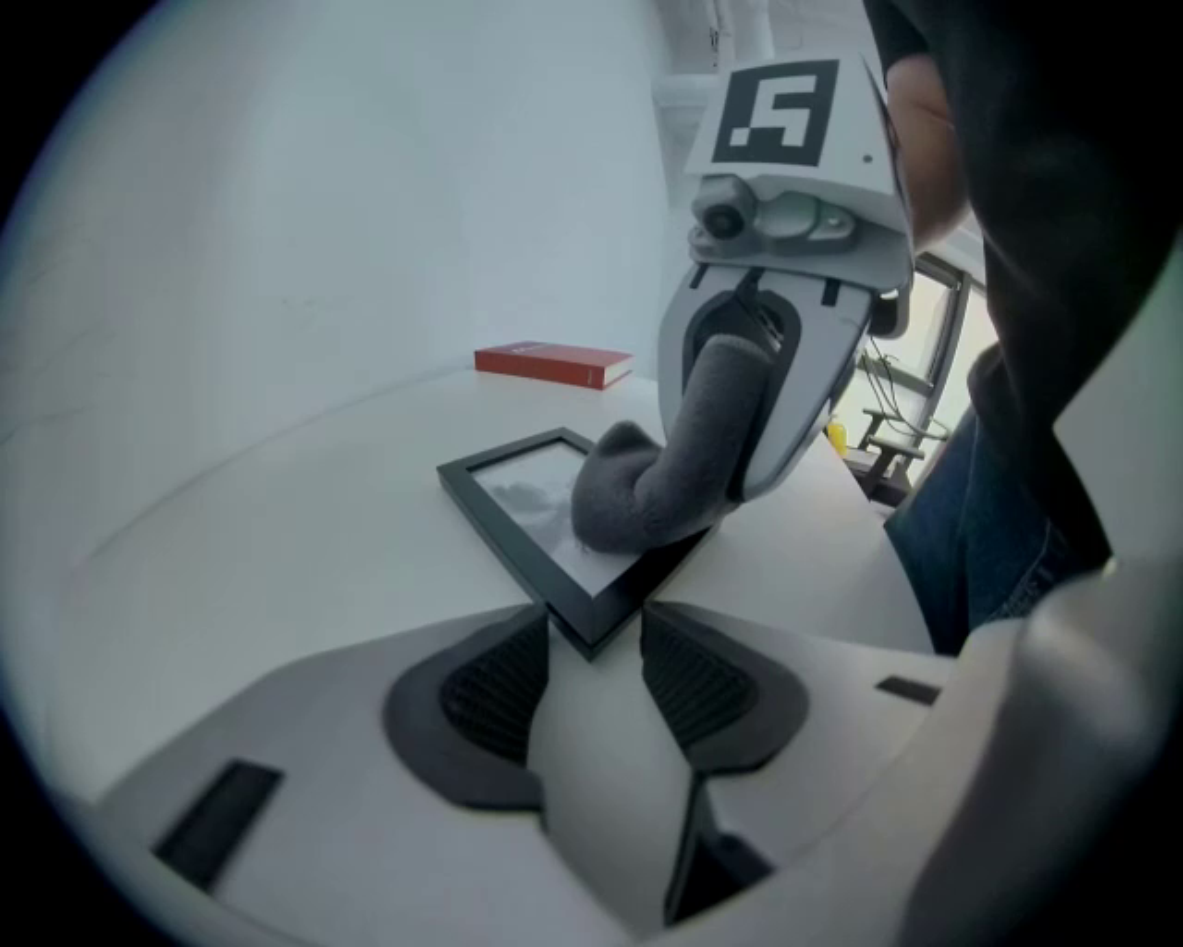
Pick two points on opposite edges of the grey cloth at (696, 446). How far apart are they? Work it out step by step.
Real size ≈ 10.6 cm
Endpoints: (586, 545), (764, 386)
Apparent size = √((764 - 586)² + (545 - 386)²) = 239 px
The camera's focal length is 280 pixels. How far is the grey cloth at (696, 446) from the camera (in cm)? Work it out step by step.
Depth = focal length · real size / apparent size = 280 · 10.6 / 239 = 12.4 cm
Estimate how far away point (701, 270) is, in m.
0.126
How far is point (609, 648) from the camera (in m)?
0.103
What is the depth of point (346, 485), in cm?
17.0
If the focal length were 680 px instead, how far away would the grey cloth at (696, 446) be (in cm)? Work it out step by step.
Depth = focal length · real size / apparent size = 680 · 10.6 / 239 = 30.2 cm
